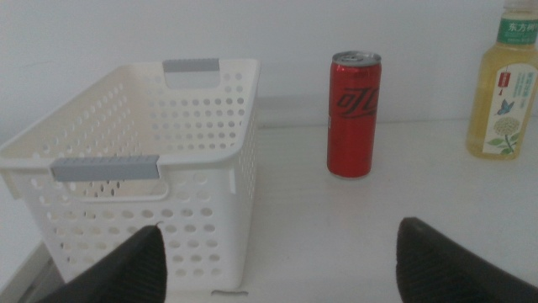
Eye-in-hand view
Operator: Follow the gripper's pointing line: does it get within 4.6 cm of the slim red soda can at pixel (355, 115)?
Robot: no
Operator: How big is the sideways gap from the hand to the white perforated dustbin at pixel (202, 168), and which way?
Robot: left by 4.7 cm
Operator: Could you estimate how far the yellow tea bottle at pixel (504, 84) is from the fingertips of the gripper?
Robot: around 44.5 cm
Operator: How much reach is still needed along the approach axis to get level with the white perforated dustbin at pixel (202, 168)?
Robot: around 12.8 cm
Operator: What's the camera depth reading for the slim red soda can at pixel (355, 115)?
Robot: around 43.1 cm
